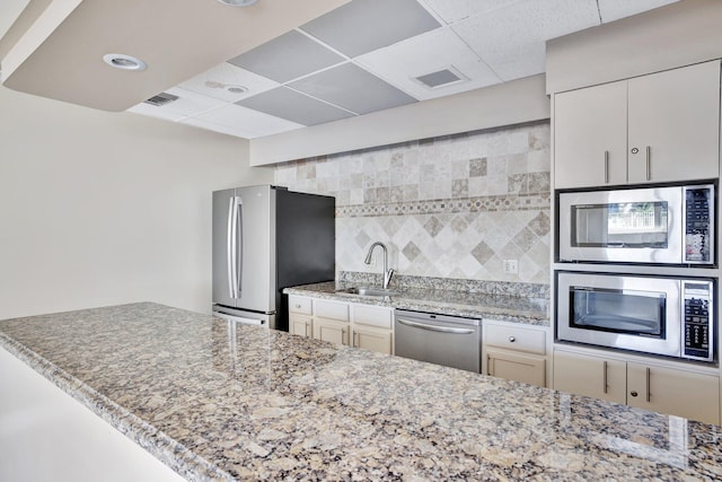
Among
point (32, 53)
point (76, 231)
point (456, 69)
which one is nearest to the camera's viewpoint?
point (32, 53)

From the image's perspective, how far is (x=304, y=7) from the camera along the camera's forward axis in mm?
1405

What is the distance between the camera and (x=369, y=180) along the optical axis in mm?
3787

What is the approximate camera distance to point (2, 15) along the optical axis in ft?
6.79

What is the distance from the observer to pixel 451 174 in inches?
128

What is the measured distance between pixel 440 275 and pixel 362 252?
86 cm

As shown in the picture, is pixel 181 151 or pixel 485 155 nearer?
pixel 485 155

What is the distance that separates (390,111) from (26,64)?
2352 mm

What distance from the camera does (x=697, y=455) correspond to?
673 millimetres

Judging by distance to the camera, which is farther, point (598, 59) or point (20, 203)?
point (20, 203)

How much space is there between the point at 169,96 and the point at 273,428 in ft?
9.68

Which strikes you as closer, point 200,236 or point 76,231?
point 76,231

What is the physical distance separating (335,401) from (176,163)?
3432 millimetres

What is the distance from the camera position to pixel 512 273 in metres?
2.94

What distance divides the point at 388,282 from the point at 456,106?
5.06 ft

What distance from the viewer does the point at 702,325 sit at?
1.81 meters

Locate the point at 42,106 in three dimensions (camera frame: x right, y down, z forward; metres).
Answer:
(-2.29, -0.97, 2.86)

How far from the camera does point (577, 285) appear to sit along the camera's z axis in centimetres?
213

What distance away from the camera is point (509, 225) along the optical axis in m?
2.96

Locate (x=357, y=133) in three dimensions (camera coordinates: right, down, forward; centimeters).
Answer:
(-4, -95, 354)

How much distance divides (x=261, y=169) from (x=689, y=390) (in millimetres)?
4079

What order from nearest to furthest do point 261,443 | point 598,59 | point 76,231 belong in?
point 261,443 → point 598,59 → point 76,231

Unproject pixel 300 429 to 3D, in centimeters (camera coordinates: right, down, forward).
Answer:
(-11, 36, 75)
